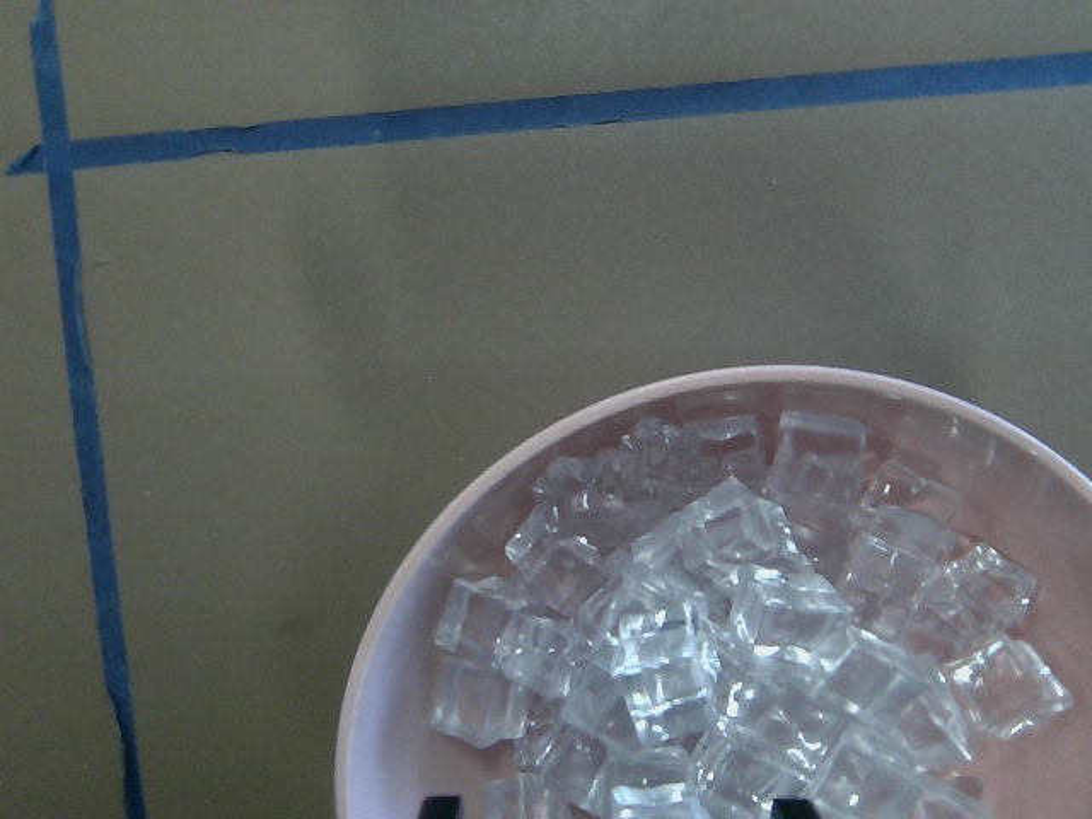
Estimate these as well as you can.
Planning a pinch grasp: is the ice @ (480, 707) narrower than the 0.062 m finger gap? Yes.
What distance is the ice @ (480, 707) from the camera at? Roughly 23.3 cm.
